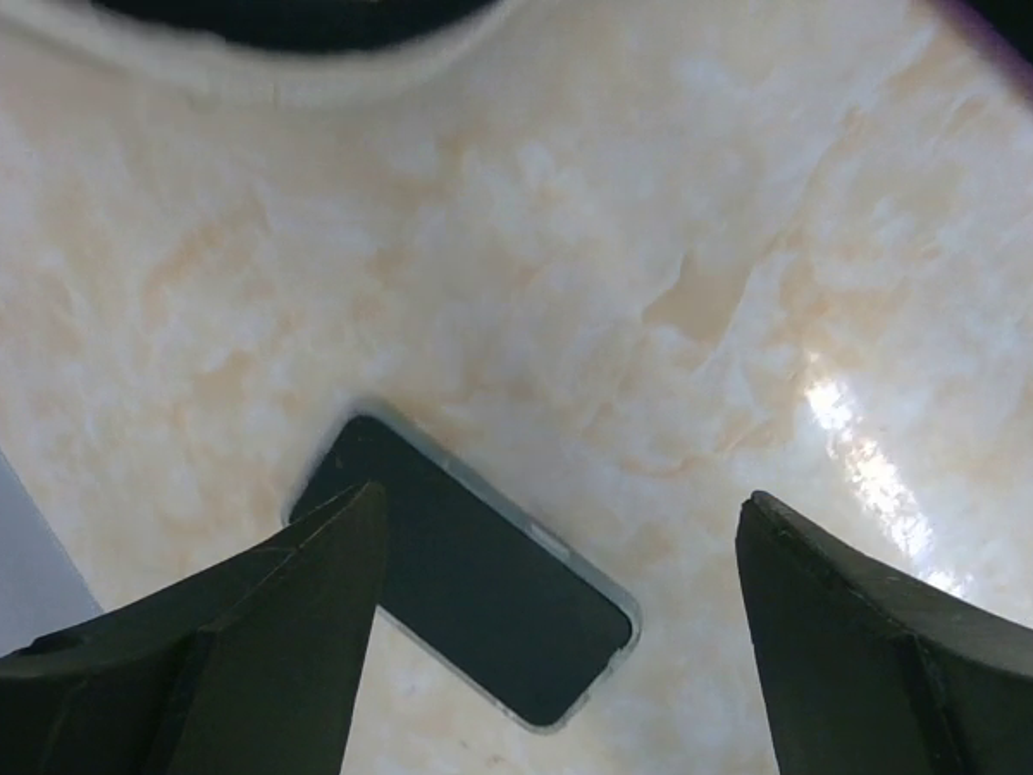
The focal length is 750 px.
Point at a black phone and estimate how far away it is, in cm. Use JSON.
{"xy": [494, 595], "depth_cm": 30.5}
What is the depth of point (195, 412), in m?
0.336
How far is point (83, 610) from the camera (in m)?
0.377
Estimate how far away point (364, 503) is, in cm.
13.5
